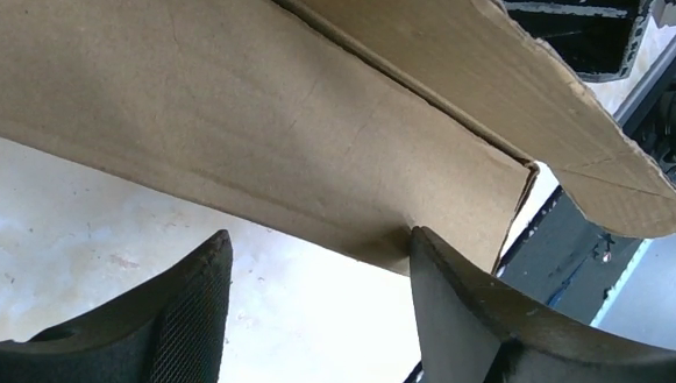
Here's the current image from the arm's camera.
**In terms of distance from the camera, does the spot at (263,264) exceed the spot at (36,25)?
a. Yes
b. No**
a.

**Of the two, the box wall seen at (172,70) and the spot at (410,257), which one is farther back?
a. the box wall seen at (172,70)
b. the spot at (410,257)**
b.

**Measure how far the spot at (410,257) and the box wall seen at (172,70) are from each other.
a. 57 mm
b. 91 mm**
b.

